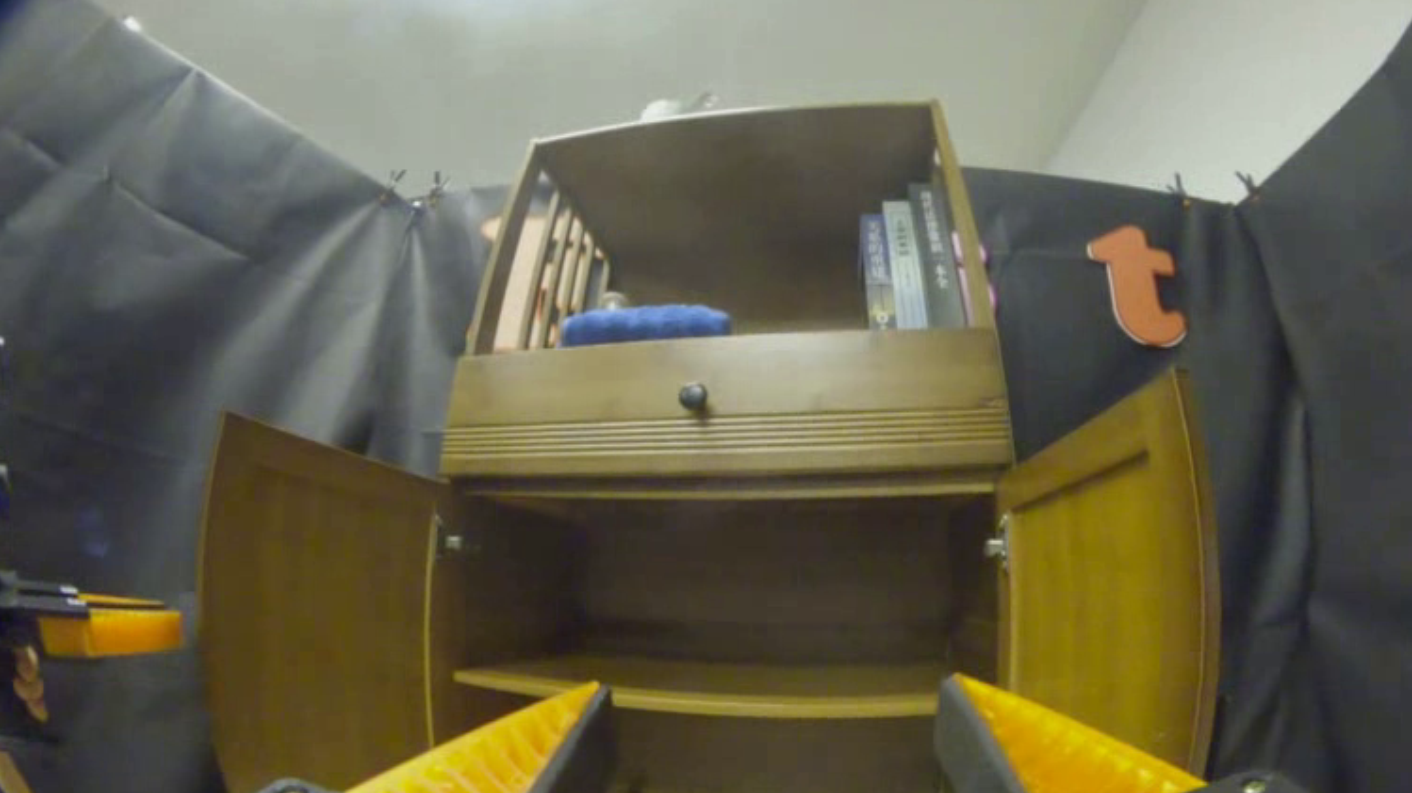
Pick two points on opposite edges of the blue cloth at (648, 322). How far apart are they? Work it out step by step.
True size ≈ 18.0 cm
Edges: (563, 329), (729, 317)
Apparent size = sqrt((729 - 563)^2 + (329 - 317)^2) = 166 px
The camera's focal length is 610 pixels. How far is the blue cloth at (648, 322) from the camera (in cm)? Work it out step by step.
Depth = focal length * true size / apparent size = 610 * 18.0 / 166 = 66.1 cm
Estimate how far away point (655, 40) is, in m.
1.967
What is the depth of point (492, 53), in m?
1.890
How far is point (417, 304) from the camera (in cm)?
101.4
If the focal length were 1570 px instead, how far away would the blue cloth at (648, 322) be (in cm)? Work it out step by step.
Depth = focal length * true size / apparent size = 1570 * 18.0 / 166 = 170.2 cm
